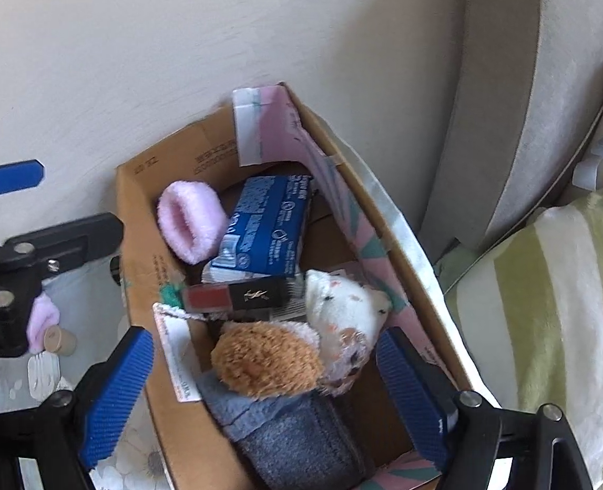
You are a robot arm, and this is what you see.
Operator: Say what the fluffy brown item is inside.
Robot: The fluffy brown item is inside a cardboard box.
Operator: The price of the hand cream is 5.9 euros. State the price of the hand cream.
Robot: The hand cream costs 5.9 euros.
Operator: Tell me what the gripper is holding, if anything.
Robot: The gripper isn't holding anything; its jaws are open.
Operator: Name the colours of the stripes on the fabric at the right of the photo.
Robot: The stripes are green and white.
Operator: What distance is the spot located at (191,219) from the camera at?
Robot: 23.9 centimeters
